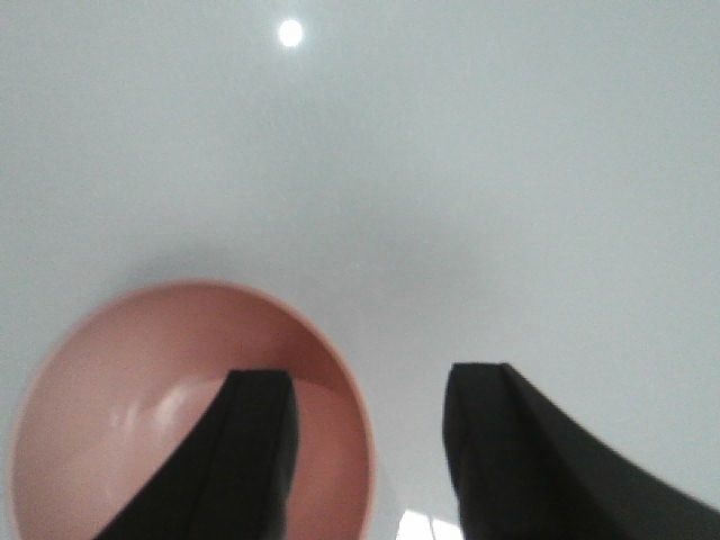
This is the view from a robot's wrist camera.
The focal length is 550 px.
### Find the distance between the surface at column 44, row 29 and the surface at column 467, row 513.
12.5 inches.

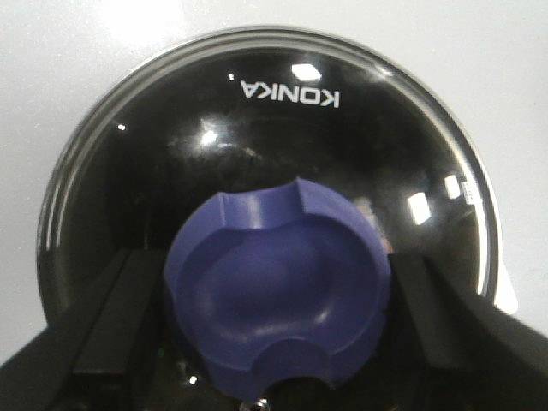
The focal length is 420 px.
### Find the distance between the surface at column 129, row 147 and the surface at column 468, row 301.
5.0 inches.

